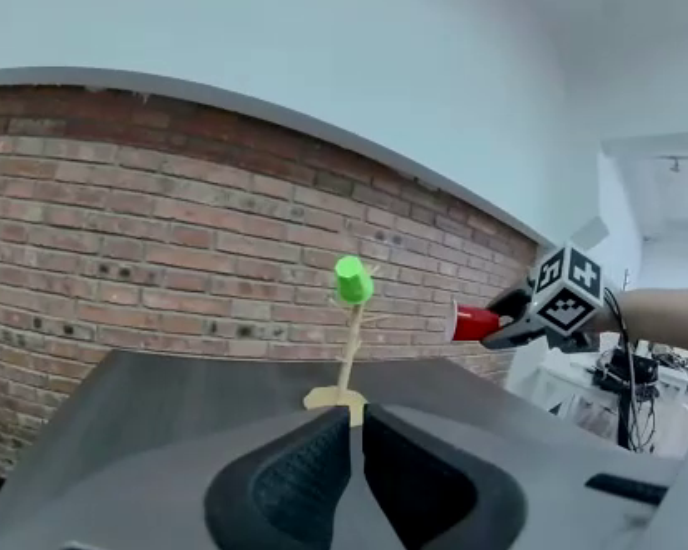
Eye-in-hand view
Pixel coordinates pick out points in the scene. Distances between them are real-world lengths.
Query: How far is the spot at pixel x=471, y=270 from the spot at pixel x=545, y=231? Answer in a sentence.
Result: The actual distance between the spot at pixel x=471, y=270 and the spot at pixel x=545, y=231 is close to 53.1 cm.
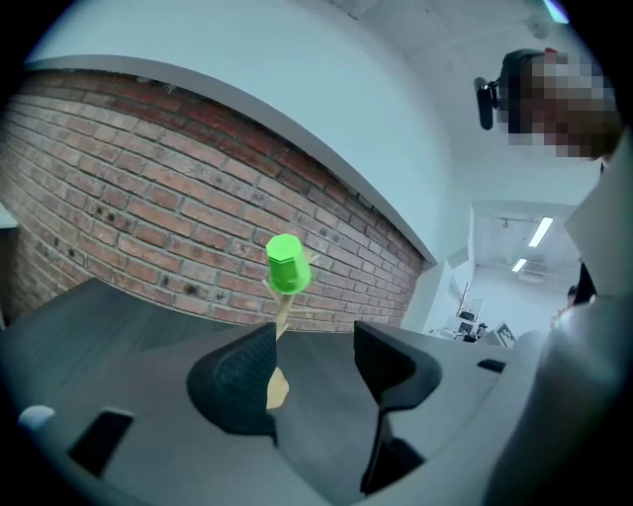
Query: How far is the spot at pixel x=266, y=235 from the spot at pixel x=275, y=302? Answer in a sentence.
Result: The actual distance between the spot at pixel x=266, y=235 and the spot at pixel x=275, y=302 is close to 26.1 cm.
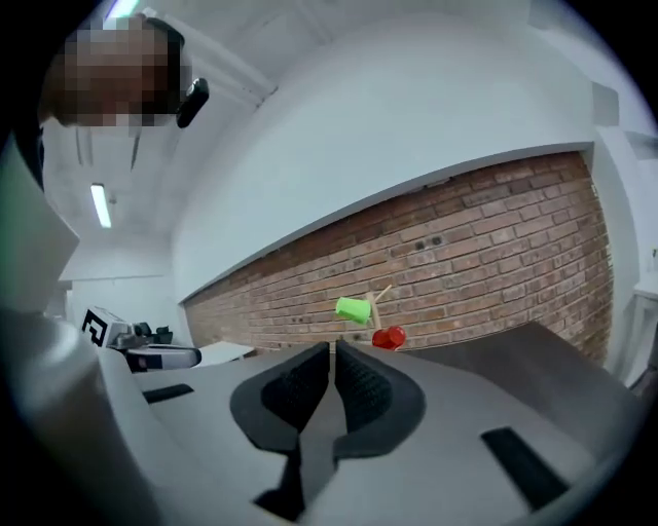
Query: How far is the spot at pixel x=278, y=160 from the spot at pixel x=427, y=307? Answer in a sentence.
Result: The actual distance between the spot at pixel x=278, y=160 and the spot at pixel x=427, y=307 is close to 111.1 cm.
